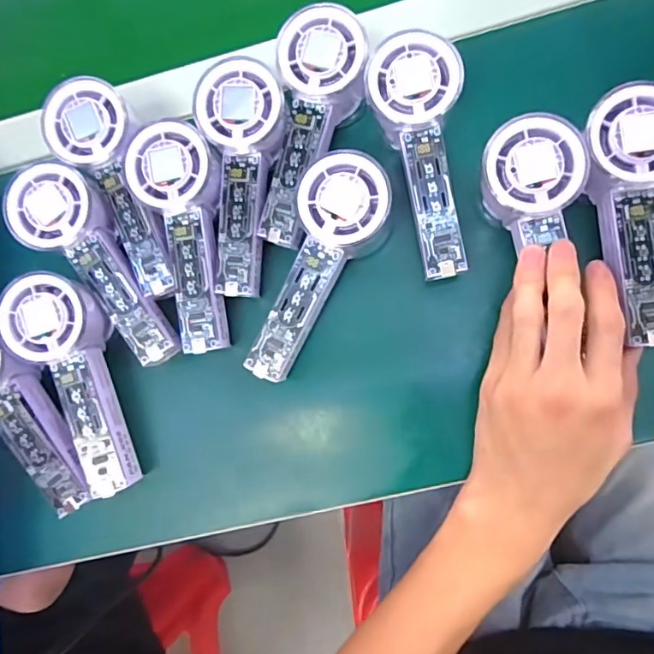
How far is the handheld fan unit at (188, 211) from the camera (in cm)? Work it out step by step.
Edges: (155, 122), (229, 345)
Real size ~ 15.4 cm
Size in the image = sqrt((229 - 155)**2 + (345 - 122)**2) = 235 px
Focal length ~ 530 px
Depth = focal length * real size / size in the image = 530 * 15.4 / 235 = 34.7 cm
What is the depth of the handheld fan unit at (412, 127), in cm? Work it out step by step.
Edges: (420, 30), (426, 281)
Real size ~ 15.5 cm
Size in the image = sqrt((426 - 420)**2 + (281 - 30)**2) = 251 px
Depth = focal length * real size / size in the image = 530 * 15.5 / 251 = 32.7 cm
